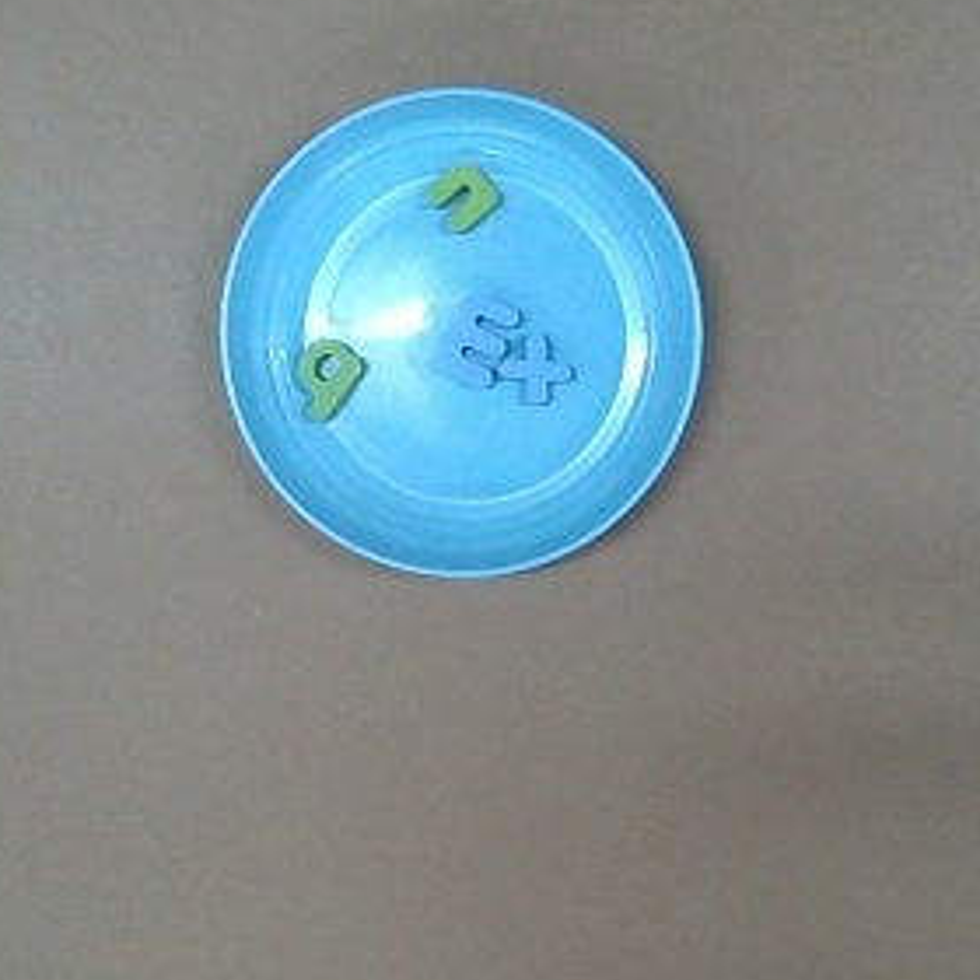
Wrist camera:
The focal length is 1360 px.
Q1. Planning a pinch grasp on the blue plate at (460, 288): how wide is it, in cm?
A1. About 19.9 cm

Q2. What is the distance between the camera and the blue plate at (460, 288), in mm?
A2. About 575 mm

